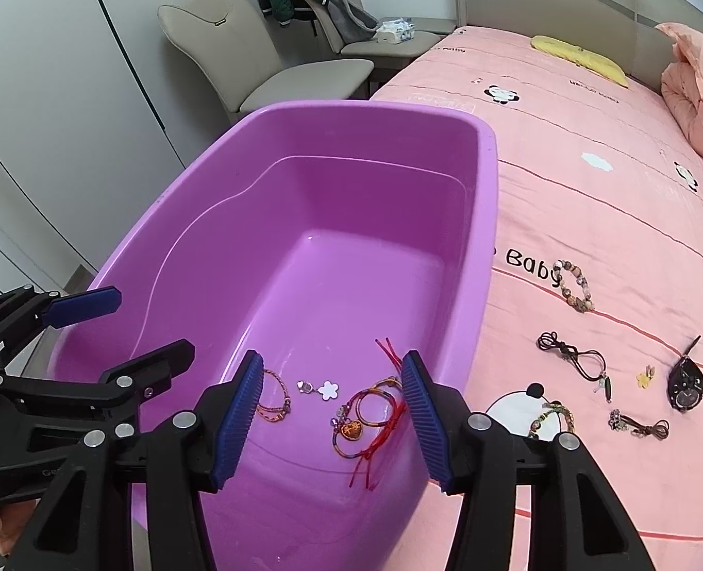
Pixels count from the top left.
How far is the pendant near 351,431 from me, looking through this camera?
=> About 278 mm
Which one is less deep in the scene, the white flower charm near 329,390 or the point at 483,269?
=> The point at 483,269
is the camera less than 300 mm away from the purple plastic tub near 485,178
(Y/N)
=> Y
camera to the point at 260,311 longer than camera to the point at 471,113? (Y/N)
=> N
